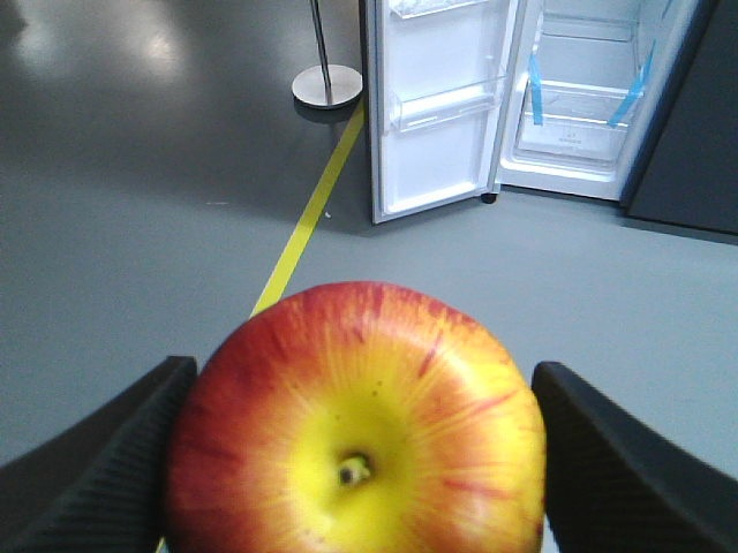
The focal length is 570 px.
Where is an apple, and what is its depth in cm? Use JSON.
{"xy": [362, 419], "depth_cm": 9.9}
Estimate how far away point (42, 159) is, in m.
2.004
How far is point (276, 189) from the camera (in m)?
1.828
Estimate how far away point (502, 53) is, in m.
1.328
